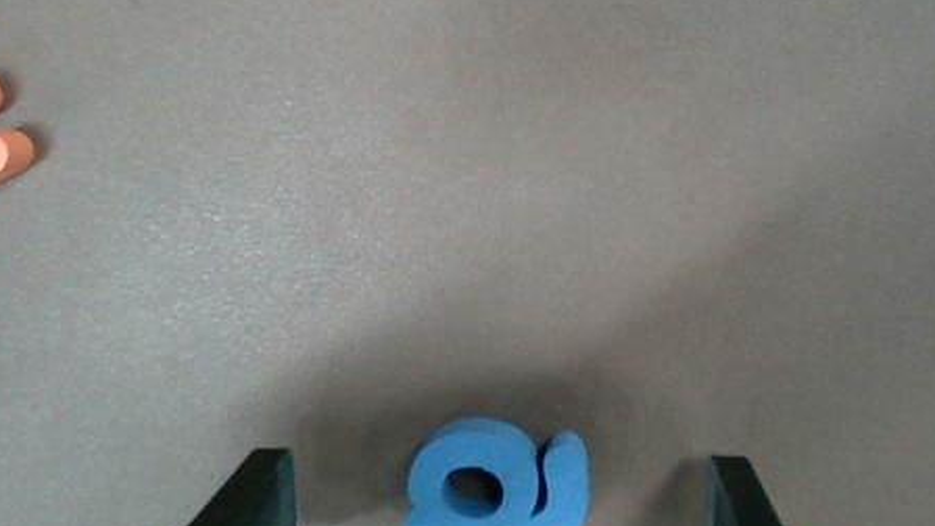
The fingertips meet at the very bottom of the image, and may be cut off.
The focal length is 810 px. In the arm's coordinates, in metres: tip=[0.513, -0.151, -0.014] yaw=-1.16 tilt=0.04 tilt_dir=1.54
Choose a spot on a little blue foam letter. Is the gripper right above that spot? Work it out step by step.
Little blue foam letter: at (497, 489)
Where the gripper would land: (500, 502)
Offset right in the image ≈ 0.001 m
Offset up in the image ≈ 0.007 m
Image right, in the arm's axes = (cos(yaw), sin(yaw)) = (cos(-1.16), sin(-1.16)) = (0.399, -0.917)
Image up, in the arm's axes = (-sin(yaw), cos(yaw)) = (0.917, 0.399)
Move = offset right · image right + offset up · image up = 0.001 · (0.399, -0.917) + 0.007 · (0.917, 0.399) = (0.007, 0.002) m
New position = tip + move = (0.513, -0.151) + (0.007, 0.002) = (0.520, -0.149) m
Length of the move = √(0.007² + 0.002²) = 0.007 m
Lined up (within 0.02 m)? 0.007 < 0.02, so yes
